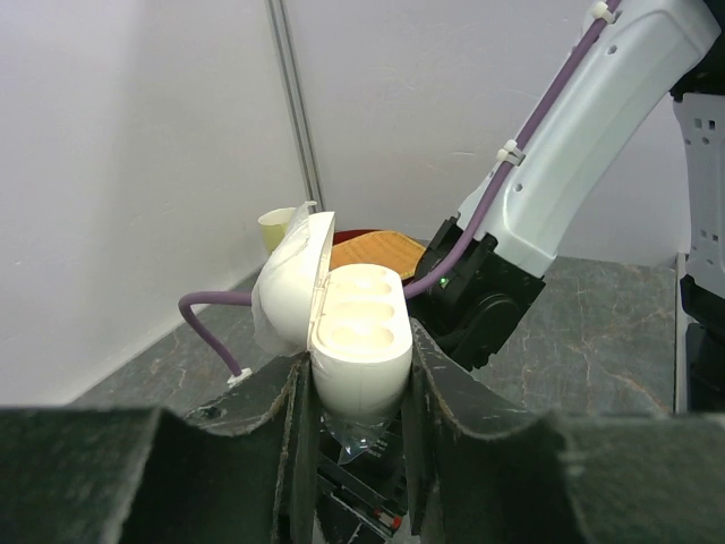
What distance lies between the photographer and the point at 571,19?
25.21 inches

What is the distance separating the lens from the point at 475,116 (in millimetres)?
776

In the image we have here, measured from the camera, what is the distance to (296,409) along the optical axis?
0.084m

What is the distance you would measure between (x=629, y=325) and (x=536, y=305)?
0.405ft

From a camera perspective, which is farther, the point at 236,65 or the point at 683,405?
the point at 236,65

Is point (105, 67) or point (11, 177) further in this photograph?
point (105, 67)

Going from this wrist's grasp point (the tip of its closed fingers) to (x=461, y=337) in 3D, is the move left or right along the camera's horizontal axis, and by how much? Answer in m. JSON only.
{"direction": "right", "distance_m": 0.061}

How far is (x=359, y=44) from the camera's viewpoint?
2.704ft

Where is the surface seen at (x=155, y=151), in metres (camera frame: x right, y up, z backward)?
(-0.343, 0.197, -0.709)

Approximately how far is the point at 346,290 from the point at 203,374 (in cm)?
57.1

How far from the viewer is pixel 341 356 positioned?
9.7cm

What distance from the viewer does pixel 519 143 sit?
288 millimetres

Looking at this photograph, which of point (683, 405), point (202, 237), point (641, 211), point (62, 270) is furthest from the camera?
point (202, 237)

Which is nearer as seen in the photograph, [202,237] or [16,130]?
[16,130]

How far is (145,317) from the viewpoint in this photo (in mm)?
738

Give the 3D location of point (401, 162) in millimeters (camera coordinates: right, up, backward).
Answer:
(65, 223, -894)

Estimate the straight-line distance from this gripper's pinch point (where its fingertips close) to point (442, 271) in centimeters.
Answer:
15.4

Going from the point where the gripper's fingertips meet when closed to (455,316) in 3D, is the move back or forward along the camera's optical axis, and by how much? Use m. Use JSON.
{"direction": "forward", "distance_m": 0.141}

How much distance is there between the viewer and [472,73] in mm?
744

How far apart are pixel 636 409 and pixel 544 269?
291 millimetres

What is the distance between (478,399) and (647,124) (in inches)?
28.92

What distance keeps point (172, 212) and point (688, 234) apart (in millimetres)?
844

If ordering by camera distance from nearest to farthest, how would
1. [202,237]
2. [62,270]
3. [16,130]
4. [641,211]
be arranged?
[16,130], [62,270], [641,211], [202,237]

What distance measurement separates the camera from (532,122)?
11.21 inches

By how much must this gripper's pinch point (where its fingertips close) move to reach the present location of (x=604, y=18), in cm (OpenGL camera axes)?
(14.3, 17.2, -11.4)

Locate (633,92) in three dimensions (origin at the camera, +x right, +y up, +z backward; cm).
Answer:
(15.6, 10.7, -25.8)
